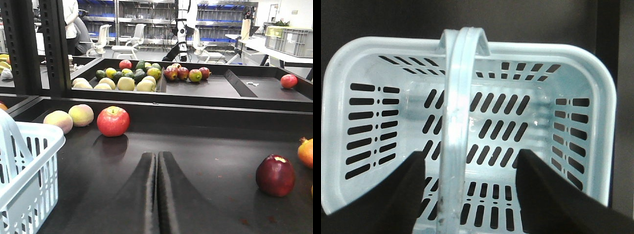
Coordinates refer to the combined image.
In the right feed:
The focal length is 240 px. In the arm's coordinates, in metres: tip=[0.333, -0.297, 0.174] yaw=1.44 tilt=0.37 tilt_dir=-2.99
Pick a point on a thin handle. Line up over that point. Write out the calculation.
Thin handle: at (455, 98)
Going straight down, the gripper lands at: (472, 166)
Error right in the picture ≈ -0.008 m
Error up in the picture ≈ 0.034 m
Picture right, in the arm's axes = (cos(yaw), sin(yaw)) = (cos(1.44), sin(1.44)) = (0.130, 0.991)
Picture up, in the arm's axes = (-sin(yaw), cos(yaw)) = (-0.991, 0.130)
Move = error right · picture right + error up · picture up = -0.008 · (0.130, 0.991) + 0.034 · (-0.991, 0.130) = (-0.035, -0.004) m
Target = tip + move = (0.333, -0.297) + (-0.035, -0.004) = (0.298, -0.301) m
Distance to move = √((-0.035)² + (-0.004)²) = 0.035 m
Lined up before moving (within 0.02 m)? 0.035 ≥ 0.02, so no
